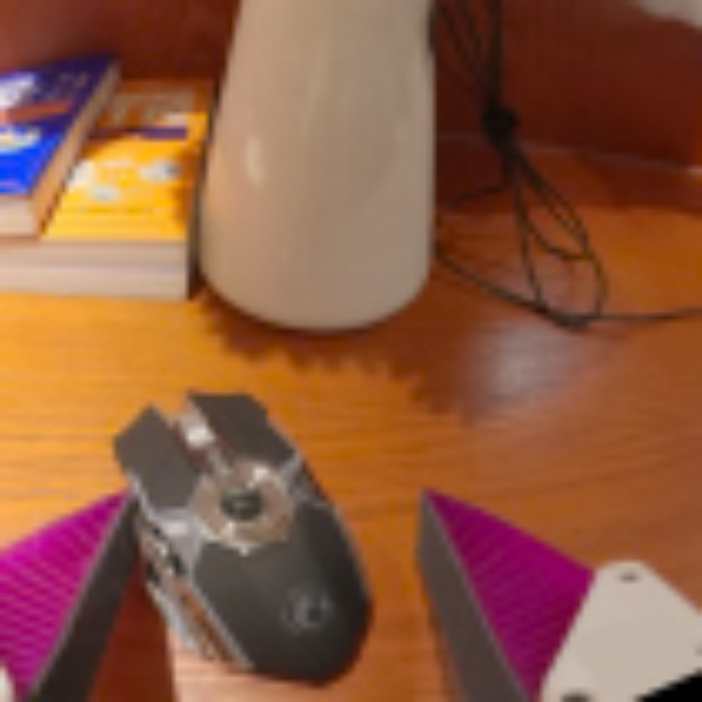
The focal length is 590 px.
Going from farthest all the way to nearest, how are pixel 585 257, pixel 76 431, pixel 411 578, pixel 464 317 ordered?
pixel 585 257, pixel 464 317, pixel 76 431, pixel 411 578

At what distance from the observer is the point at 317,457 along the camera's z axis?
9.61 inches

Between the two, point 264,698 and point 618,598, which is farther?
point 264,698

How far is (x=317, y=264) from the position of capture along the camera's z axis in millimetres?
268

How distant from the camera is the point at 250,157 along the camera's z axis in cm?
24.8

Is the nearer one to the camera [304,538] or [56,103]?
[304,538]

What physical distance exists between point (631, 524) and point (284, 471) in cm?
16.1

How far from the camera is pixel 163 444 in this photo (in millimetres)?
205

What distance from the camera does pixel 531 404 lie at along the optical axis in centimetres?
28.0

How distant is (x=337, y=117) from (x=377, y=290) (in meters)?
0.090

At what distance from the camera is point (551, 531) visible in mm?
231

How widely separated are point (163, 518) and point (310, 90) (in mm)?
174

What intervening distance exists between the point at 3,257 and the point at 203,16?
0.247 m

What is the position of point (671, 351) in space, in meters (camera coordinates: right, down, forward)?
(0.199, 0.006, 0.322)

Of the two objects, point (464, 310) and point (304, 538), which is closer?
point (304, 538)

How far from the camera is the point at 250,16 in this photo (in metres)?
0.219

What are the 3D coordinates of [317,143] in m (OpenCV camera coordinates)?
(-0.013, -0.087, 0.236)

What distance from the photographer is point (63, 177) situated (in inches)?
11.41

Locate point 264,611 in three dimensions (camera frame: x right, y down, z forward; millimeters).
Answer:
(-24, 81, 166)

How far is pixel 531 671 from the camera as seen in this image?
3.25 inches

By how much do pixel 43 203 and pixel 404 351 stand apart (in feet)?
0.658

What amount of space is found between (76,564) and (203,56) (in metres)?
0.406

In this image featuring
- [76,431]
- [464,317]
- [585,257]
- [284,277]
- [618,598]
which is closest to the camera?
[618,598]
